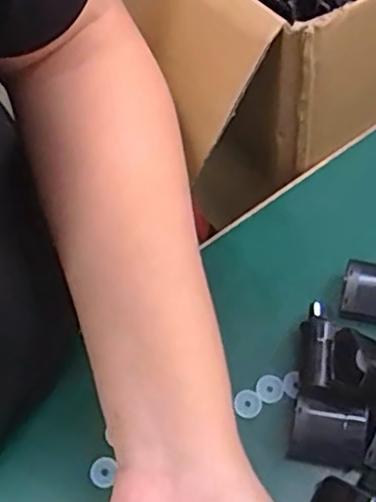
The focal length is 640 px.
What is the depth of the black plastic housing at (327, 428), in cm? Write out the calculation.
Endpoints: (289, 427), (367, 442)
Actual span ≈ 4.7 cm
Span in pixels = √((367 - 289)² + (442 - 427)²) = 79 px
Distance = focal length × actual span / span in pixels = 640 × 4.7 / 79 = 38.1 cm
